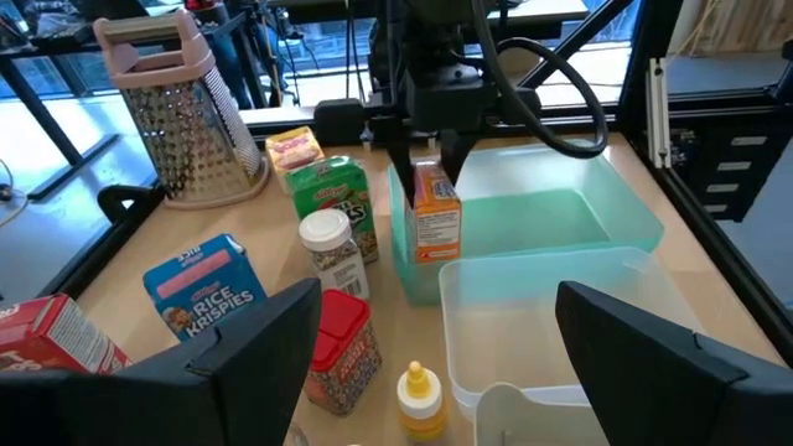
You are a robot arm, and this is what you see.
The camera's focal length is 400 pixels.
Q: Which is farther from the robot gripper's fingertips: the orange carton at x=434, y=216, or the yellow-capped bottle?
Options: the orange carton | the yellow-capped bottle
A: the orange carton
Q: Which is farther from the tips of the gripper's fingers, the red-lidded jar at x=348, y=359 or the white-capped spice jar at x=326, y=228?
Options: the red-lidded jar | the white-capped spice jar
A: the white-capped spice jar
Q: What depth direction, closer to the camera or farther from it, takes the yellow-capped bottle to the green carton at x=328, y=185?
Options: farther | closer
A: farther
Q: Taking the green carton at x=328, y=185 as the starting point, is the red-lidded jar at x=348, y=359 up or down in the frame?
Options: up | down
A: down
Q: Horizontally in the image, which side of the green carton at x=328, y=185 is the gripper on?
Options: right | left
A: right
